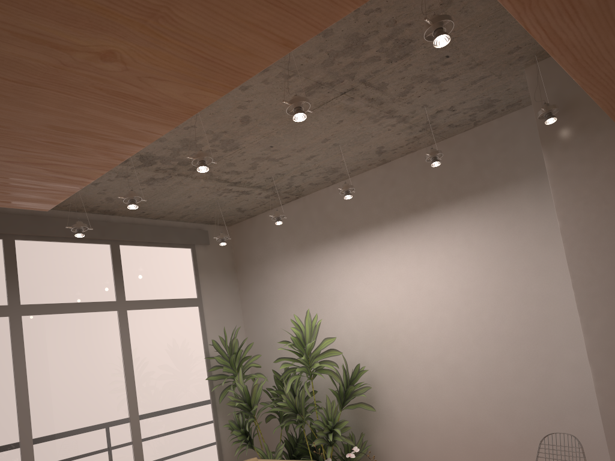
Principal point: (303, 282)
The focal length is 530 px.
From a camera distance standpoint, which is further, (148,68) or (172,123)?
(172,123)

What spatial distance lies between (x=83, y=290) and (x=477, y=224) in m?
3.73

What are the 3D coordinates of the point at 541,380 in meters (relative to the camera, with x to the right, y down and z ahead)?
(1.92, 0.80, 4.28)

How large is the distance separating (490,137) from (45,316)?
4.24 metres

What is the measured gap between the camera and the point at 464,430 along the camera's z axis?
4.71 metres

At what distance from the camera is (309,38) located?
1.54 meters

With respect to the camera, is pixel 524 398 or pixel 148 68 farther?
pixel 524 398

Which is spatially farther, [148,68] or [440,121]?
[440,121]

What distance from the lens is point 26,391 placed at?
456 centimetres

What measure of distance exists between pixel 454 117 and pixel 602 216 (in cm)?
151

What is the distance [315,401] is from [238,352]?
1094mm

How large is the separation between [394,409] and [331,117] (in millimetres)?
2842

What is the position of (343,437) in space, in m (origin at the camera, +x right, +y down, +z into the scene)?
(0.37, 1.45, 4.92)

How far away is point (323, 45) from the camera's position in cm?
299

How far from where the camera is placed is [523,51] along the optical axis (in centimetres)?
341

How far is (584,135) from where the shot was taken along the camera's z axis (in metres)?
3.42

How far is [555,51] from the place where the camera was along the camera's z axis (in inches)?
87.2

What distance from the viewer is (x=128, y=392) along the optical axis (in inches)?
207

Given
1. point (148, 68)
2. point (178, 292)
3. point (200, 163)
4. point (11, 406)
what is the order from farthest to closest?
point (178, 292)
point (11, 406)
point (200, 163)
point (148, 68)

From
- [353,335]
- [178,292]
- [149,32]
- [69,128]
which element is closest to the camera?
[149,32]

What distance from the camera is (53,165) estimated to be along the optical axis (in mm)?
2154

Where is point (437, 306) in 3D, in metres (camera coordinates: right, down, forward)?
(1.23, 0.23, 4.87)

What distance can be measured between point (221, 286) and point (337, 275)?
159cm
